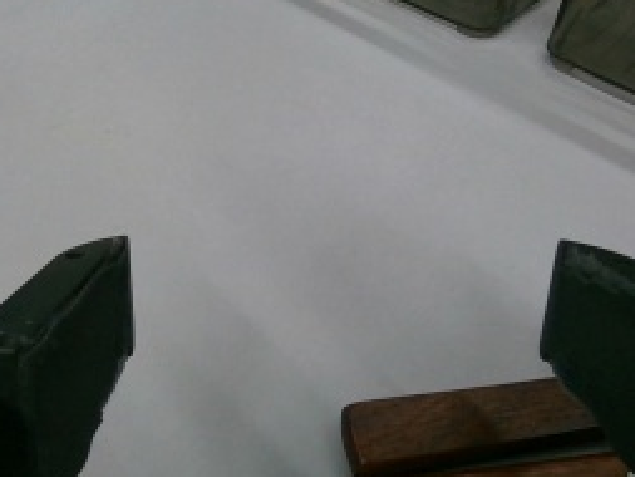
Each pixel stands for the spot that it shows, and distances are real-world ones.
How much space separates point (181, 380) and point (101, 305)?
65 mm

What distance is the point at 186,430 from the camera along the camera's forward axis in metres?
0.129

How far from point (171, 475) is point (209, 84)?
0.145 meters

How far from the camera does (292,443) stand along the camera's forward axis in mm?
127

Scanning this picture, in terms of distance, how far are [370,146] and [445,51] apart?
0.062 m

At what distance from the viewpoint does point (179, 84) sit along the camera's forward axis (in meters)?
0.212

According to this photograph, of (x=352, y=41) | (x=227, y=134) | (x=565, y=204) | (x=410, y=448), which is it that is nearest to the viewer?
(x=410, y=448)

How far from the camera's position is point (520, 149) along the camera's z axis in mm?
183

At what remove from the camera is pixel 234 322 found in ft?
0.482

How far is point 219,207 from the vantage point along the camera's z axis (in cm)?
17.2

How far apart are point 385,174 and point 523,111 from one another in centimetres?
5.7

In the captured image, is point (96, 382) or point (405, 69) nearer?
point (96, 382)

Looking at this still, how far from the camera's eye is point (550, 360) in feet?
0.319

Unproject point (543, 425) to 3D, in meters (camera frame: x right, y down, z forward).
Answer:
(0.048, 0.040, 0.119)

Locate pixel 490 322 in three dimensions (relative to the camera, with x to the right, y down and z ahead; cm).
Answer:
(4.5, 2.2, 14.5)

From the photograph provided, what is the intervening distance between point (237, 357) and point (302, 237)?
42mm

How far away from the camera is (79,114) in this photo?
0.667 ft

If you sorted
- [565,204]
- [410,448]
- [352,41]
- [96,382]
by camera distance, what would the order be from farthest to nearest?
1. [352,41]
2. [565,204]
3. [410,448]
4. [96,382]

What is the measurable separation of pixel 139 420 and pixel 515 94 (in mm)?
165

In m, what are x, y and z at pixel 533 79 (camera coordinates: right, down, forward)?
(0.079, -0.059, 0.205)

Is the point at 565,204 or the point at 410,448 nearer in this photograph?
the point at 410,448

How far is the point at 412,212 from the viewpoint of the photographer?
0.168 metres

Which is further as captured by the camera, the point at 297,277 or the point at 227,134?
the point at 227,134
